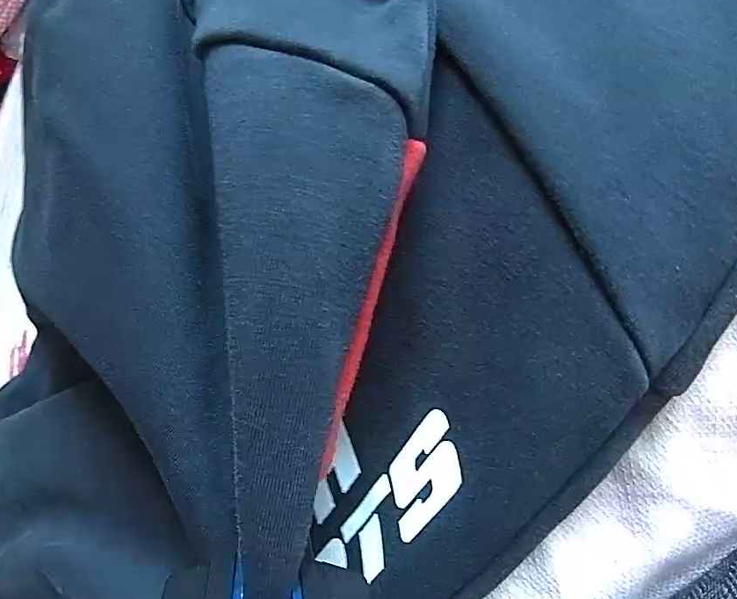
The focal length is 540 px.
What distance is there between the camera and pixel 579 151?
12.1 centimetres

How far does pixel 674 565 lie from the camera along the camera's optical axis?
0.320 feet

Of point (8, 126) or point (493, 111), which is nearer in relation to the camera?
point (493, 111)

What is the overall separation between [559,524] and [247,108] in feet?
0.398

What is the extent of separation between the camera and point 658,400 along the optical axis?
10.2cm

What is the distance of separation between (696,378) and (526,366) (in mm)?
40

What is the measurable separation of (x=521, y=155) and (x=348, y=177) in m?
0.045

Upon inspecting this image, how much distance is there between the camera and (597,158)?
11.9cm

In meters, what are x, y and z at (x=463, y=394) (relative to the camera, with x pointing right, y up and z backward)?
(0.022, -0.021, -0.124)

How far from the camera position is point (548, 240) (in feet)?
0.403

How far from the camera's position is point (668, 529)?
9.7 centimetres

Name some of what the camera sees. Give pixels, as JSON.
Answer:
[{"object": "dark pants", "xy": [572, 69]}]

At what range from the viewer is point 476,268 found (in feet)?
0.424

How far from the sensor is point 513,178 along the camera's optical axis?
0.130m

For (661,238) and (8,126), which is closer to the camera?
(661,238)

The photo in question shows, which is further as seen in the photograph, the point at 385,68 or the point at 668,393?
the point at 385,68

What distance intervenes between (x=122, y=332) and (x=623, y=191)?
12.8 cm

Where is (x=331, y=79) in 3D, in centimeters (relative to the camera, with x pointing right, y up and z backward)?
(-0.7, 5.4, -12.5)
